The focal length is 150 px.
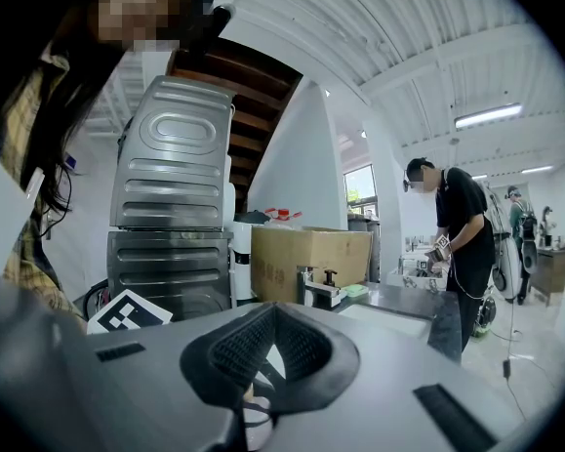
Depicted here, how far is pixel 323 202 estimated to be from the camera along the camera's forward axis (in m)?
1.141

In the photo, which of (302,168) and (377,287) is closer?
(377,287)

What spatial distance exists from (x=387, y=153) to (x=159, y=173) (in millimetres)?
2042

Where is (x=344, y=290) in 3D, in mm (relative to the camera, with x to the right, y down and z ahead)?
(273, 279, 583)

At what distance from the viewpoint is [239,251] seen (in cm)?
126.6

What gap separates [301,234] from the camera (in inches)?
22.58

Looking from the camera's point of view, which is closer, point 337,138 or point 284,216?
point 284,216

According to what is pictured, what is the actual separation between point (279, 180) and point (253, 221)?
0.570m

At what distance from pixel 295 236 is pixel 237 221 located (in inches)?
34.31

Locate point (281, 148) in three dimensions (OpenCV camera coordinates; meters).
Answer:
(-0.008, -0.886, 1.585)

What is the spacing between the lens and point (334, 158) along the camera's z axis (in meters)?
1.065

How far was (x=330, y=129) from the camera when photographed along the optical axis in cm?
109.3

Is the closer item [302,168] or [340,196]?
[340,196]

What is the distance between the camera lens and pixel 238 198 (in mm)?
2193

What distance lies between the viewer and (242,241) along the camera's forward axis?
1.273 m

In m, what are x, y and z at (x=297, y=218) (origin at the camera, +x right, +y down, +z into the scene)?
(0.080, -0.042, 0.799)

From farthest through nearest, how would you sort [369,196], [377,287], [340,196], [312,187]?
[369,196], [312,187], [340,196], [377,287]

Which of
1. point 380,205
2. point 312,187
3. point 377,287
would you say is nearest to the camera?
point 377,287

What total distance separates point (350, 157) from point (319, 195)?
258.46 inches

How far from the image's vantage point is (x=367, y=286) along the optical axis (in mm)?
676

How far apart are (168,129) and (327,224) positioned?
113.2 cm

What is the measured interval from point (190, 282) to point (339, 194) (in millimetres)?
1055

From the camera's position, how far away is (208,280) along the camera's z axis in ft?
1.841
